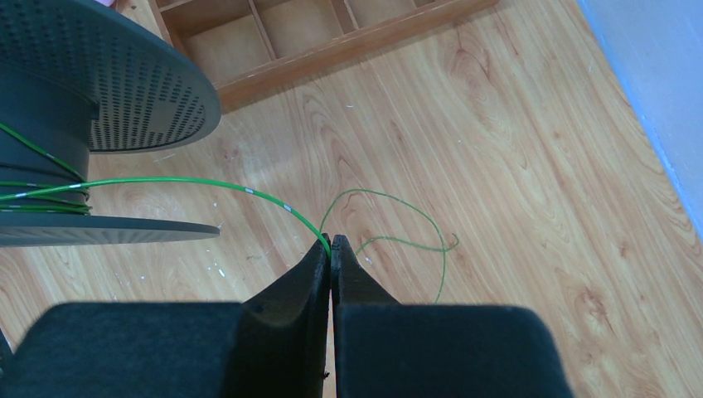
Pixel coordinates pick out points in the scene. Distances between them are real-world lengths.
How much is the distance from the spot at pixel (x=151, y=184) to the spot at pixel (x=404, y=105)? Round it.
I'd say 28cm.
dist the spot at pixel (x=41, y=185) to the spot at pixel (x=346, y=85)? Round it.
Close to 30cm.
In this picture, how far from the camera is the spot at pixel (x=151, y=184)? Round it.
Approximately 36cm.
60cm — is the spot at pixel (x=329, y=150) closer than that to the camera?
yes
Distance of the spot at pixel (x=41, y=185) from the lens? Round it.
The camera is 14cm from the spot at pixel (x=41, y=185).
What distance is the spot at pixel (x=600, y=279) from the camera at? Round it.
Around 39cm.
